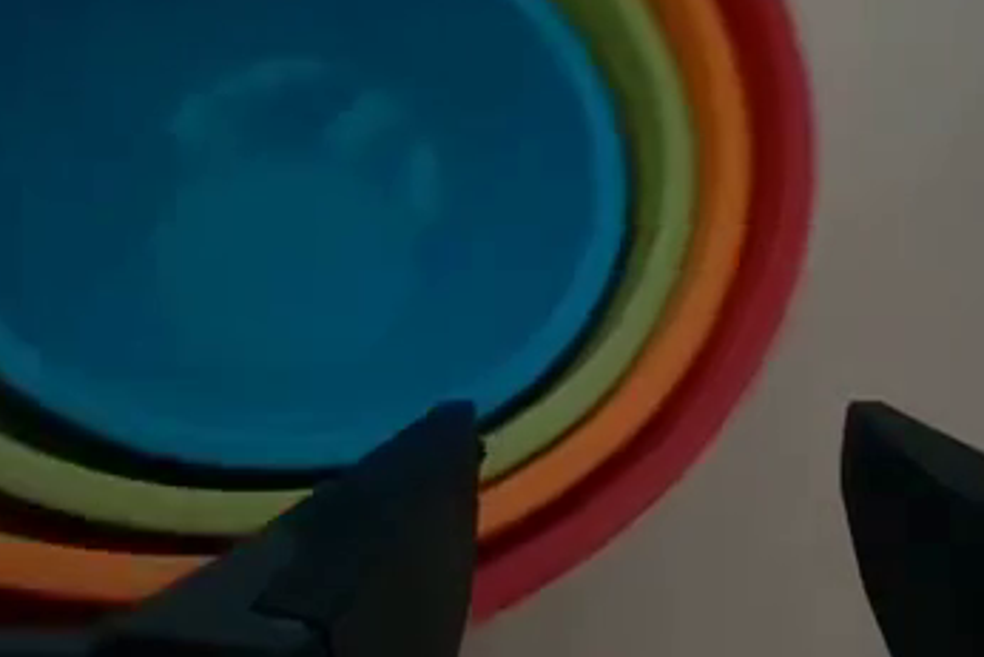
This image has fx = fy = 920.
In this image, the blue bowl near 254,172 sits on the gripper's left.
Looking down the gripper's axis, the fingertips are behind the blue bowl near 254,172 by 153 mm.
